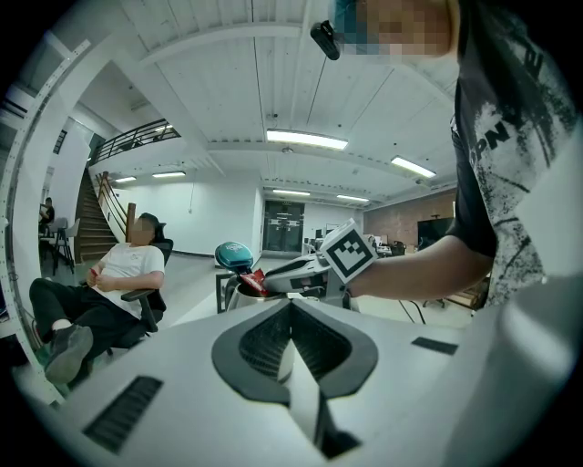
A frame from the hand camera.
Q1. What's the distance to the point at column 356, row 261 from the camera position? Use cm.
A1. About 18.2 centimetres.

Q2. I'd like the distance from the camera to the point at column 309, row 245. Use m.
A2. Roughly 4.771 metres from the viewpoint.

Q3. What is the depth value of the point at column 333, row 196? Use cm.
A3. It's about 471.0 centimetres away.

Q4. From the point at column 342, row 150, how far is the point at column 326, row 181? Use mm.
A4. Approximately 1660 millimetres.

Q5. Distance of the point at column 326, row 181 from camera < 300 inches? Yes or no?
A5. yes

